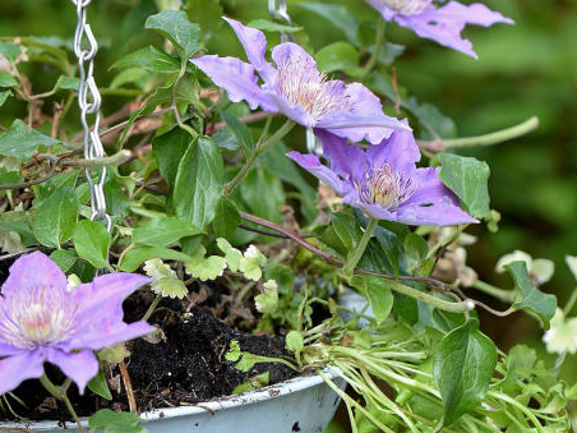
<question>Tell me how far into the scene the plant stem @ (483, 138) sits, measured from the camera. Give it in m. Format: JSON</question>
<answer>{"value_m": 0.891}</answer>
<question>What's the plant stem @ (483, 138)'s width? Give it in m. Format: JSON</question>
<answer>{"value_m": 0.005}</answer>
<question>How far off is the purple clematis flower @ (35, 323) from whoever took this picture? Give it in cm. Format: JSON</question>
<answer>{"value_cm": 71.6}</answer>
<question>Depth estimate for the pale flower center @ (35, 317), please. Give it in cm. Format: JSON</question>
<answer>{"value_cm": 71.7}</answer>
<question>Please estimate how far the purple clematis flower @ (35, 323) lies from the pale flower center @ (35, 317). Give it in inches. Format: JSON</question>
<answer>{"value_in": 0.1}</answer>
